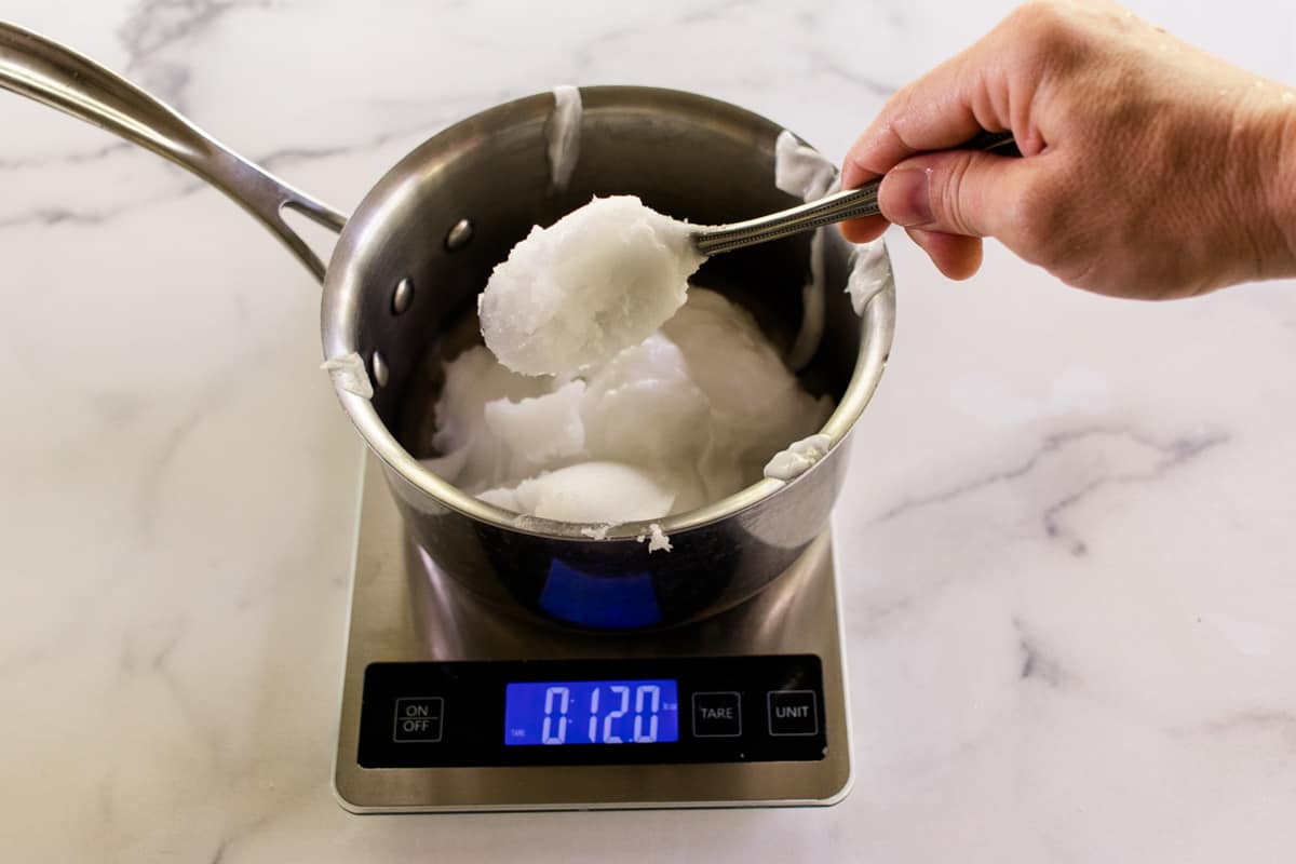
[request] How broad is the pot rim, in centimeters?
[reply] Approximately 15.0 cm.
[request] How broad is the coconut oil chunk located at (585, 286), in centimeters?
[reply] Approximately 4.1 cm.
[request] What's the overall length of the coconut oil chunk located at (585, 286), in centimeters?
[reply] Approximately 6.8 cm.
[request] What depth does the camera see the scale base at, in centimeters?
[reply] Approximately 53.9 cm.
